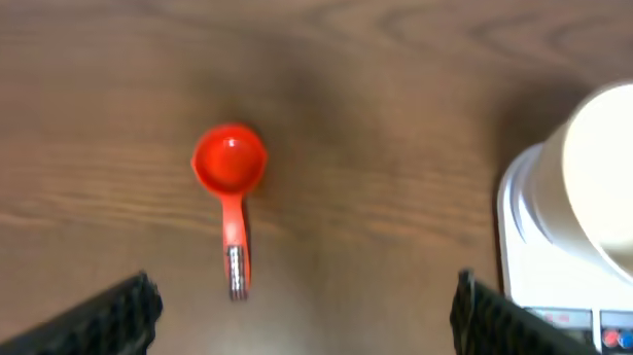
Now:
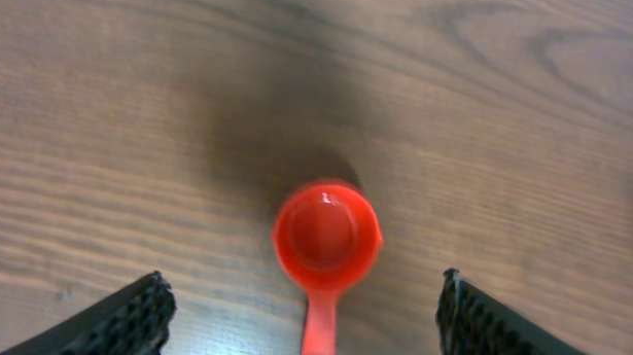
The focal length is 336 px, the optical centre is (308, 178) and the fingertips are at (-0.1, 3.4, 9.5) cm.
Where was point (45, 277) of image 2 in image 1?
[53, 218]
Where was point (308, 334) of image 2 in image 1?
[224, 227]
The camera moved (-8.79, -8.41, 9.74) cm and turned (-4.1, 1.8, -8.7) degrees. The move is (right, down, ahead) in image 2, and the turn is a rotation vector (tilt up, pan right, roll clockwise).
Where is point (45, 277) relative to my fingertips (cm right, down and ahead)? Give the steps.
Same point in image 1: (53, 218)
Lens distortion: small
With the camera's turn undone = (53, 218) rotated by (4.1, -1.8, 8.7) degrees = (35, 154)
Shift in y = 154 - 277 = -123 px
Pixels from centre = 154 - 178 = -24 px
Depth = (focal length · move down - pixels from centre · move ahead) / shift = (336 · (-8.41) - (-24) · 9.74) / (-123) = (-2825.76 - (-233.76)) / (-123) = -2592 / (-123) = 21.1 cm
Right of the camera ≈ -16.8 cm
Down from the camera ≈ 6.3 cm
Offset = (right, down, depth) - fingertips = (-16.8, 6.3, 21.1) - (-0.1, 3.4, 9.5) = (-16.7, 2.9, 11.6) cm
Between the fingers? no
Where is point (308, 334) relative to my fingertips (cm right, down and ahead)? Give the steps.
Same point in image 1: (224, 227)
Lens distortion: small
With the camera's turn undone = (224, 227) rotated by (4.1, -1.8, 8.7) degrees = (209, 189)
Shift in y = 189 - 334 = -145 px
Pixels from centre = 189 - 178 = 11 px
Depth = (focal length · move down - pixels from centre · move ahead) / shift = (336 · (-8.41) - 11 · 9.74) / (-145) = (-2825.76 - 107.14) / (-145) = -2932.9 / (-145) = 20.2 cm
Right of the camera = (x - centre x) · depth / focal length = (308 - 308) · 20.2 / 336 = 0.0 cm
Down from the camera = (y - centre y) · depth / focal length = (334 - 178) · 20.2 / 336 = 9.4 cm
Offset = (right, down, depth) - fingertips = (0.0, 9.4, 20.2) - (-0.1, 3.4, 9.5) = (0.1, 6.0, 10.7) cm
Between the fingers? no
